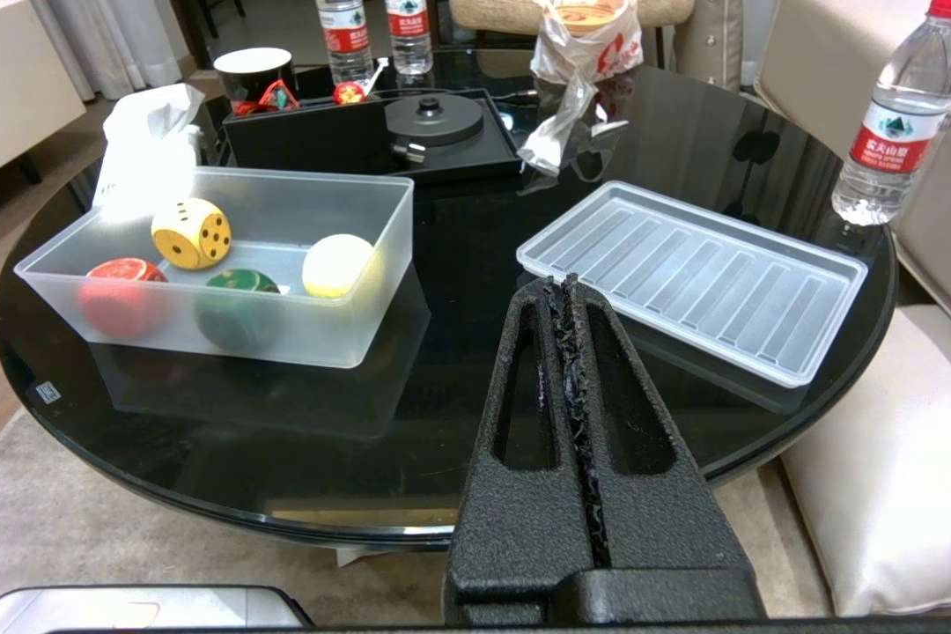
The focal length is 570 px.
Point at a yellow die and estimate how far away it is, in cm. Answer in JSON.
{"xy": [191, 232], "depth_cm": 49.6}
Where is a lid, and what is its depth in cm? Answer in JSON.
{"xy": [695, 277], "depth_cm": 51.1}
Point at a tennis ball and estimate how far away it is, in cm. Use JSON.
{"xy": [338, 265], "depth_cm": 44.0}
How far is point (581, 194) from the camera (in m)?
0.631
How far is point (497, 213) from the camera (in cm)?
60.4
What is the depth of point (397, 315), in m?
0.483
